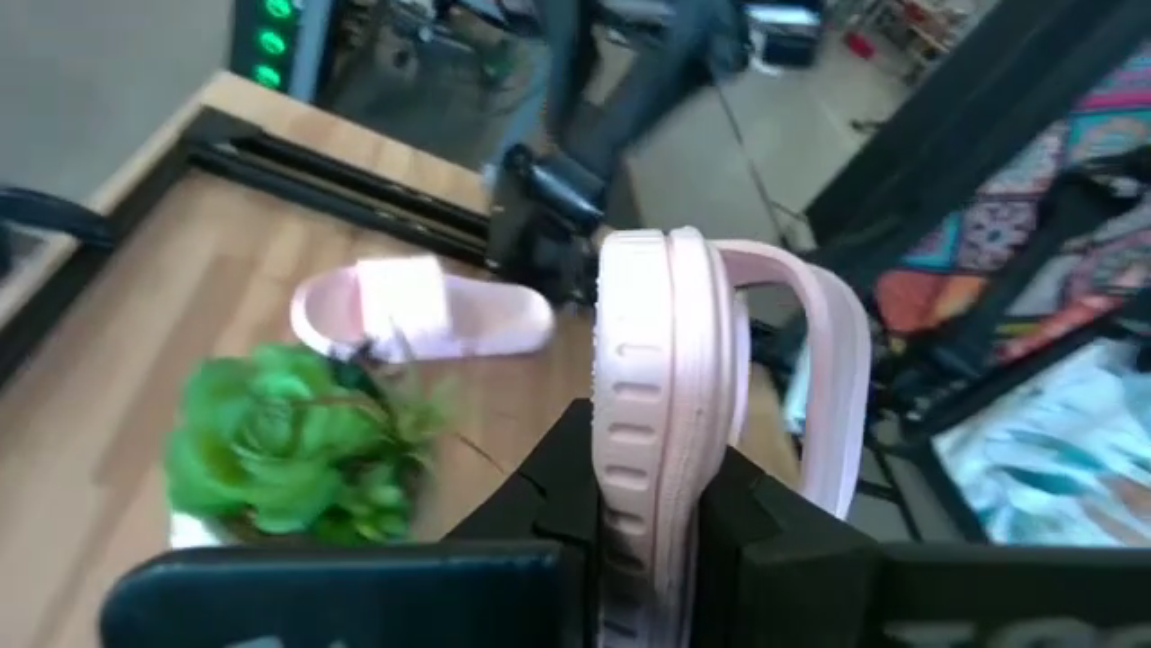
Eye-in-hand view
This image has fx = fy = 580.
For my lab report, what is the width of the light pink slide at (378, 299)?
=> 0.095 meters.
The light pink slide at (378, 299): how long?
=> 0.253 meters.
I want to know how far the light pink slide at (378, 299) is from the camera.
=> 0.517 meters.
